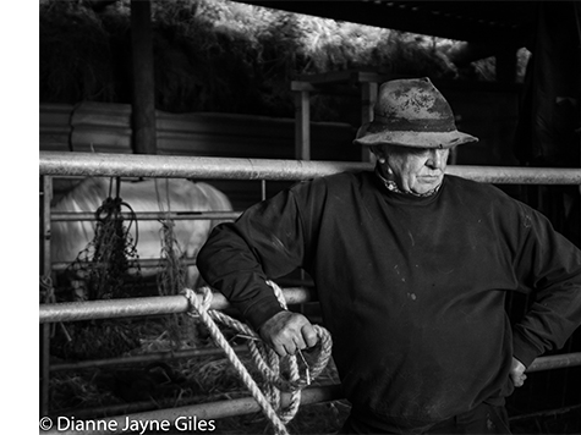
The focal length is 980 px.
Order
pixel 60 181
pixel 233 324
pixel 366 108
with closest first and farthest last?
pixel 233 324 → pixel 366 108 → pixel 60 181

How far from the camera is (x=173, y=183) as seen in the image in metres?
7.30

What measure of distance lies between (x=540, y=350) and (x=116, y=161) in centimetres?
113

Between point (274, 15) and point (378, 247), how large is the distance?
648 centimetres

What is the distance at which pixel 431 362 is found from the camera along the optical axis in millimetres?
2242

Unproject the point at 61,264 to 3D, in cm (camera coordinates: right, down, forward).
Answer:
(-140, 29, 616)

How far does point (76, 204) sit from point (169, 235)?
2077 millimetres

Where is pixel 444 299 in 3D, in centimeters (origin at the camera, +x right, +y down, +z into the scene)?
(36, 19, 227)

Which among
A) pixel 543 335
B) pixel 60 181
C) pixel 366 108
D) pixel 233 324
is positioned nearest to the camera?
pixel 233 324

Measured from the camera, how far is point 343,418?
4.77 meters

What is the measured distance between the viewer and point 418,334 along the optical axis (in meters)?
2.24

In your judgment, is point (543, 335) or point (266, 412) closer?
point (266, 412)

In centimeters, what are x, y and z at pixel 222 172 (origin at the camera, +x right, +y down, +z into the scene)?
(-16, -11, 234)

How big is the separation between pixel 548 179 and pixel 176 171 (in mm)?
1162

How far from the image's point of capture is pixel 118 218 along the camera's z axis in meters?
4.95

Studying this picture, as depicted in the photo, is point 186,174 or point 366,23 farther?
point 366,23

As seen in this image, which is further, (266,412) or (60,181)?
(60,181)

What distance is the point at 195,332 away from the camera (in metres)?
5.96

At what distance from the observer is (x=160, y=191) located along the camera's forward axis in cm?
715

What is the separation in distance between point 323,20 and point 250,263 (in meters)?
6.46

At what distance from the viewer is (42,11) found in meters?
7.59

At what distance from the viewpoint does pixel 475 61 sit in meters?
8.61

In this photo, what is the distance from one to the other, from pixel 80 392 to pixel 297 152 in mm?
2365
